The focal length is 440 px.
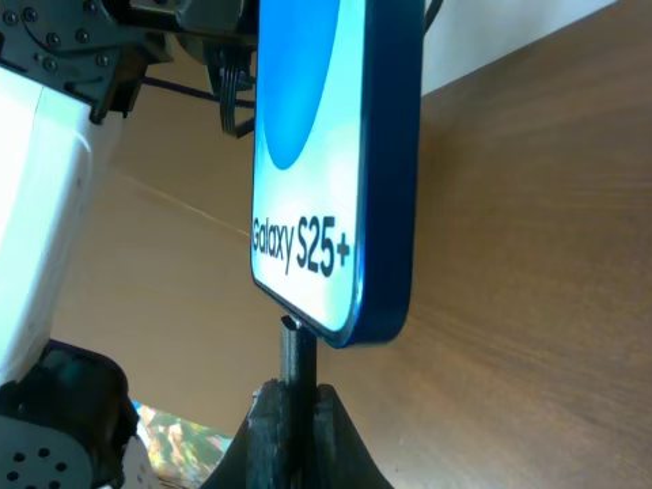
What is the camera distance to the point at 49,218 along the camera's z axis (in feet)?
0.78

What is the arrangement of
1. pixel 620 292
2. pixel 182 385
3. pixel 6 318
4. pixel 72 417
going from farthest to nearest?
pixel 182 385 → pixel 620 292 → pixel 72 417 → pixel 6 318

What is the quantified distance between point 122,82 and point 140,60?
1.6 cm

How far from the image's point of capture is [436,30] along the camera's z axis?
70.5cm

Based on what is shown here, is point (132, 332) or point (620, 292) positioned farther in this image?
point (132, 332)

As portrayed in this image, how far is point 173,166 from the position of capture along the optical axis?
82.3cm

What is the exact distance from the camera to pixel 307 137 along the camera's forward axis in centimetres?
7.3

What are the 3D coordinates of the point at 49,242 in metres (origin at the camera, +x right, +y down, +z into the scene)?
(-0.156, -0.001, 0.240)

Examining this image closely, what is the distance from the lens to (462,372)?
46.1 centimetres

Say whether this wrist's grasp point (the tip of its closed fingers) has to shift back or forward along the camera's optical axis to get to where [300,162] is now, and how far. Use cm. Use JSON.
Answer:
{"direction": "back", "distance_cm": 1.9}

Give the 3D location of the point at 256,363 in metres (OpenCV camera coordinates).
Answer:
(-0.145, 0.245, 0.905)

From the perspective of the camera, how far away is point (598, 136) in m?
0.44

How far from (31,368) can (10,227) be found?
11.1 centimetres

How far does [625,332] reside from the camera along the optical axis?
329 millimetres

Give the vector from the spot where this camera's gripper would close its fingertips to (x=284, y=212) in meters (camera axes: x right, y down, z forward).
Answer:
(-0.004, -0.041, -0.008)

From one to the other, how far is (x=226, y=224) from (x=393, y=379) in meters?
0.46

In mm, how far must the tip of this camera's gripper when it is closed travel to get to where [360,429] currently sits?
532

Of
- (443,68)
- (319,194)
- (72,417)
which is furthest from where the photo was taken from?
(443,68)

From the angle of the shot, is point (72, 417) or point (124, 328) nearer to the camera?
point (72, 417)

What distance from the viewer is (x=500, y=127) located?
60.4cm

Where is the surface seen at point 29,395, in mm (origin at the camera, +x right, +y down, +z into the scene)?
(-185, 94, 265)

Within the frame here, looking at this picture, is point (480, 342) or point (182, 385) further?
point (182, 385)

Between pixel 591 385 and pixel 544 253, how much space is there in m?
0.14

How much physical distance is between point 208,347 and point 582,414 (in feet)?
2.27

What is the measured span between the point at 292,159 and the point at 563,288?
0.38 metres

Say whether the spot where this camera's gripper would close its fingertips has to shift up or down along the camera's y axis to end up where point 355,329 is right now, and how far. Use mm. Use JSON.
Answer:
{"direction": "up", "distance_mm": 24}

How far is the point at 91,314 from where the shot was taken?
808mm
